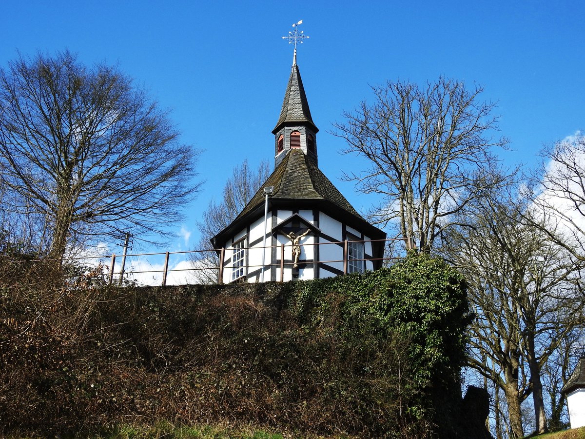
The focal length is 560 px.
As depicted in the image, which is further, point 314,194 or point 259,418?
point 314,194

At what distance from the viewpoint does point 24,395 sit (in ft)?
27.5

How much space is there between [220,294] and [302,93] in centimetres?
1277

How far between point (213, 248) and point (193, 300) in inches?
348

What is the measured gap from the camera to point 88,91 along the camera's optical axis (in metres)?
18.7

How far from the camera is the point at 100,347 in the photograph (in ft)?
35.8

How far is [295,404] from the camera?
1143 cm

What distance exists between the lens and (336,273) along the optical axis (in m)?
17.4

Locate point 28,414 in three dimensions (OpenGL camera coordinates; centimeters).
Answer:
(-390, -288, -821)

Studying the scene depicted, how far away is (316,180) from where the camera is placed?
66.8 feet

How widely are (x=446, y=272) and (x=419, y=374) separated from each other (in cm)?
253

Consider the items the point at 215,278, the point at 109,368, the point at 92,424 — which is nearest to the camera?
the point at 92,424

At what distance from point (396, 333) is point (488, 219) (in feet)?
28.6

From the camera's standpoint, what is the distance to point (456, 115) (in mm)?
18578

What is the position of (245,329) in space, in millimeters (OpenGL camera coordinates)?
(-1105, -2609, -13180)

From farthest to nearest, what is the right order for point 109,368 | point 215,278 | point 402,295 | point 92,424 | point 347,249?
point 215,278 → point 347,249 → point 402,295 → point 109,368 → point 92,424

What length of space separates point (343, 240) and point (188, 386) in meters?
9.07

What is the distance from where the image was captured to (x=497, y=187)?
1794 cm

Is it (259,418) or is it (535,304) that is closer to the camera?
(259,418)

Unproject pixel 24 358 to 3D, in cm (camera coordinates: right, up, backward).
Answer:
(-414, -215, -856)

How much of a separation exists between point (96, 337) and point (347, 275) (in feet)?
21.4

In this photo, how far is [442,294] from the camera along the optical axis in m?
12.8

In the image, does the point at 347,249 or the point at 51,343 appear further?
the point at 347,249
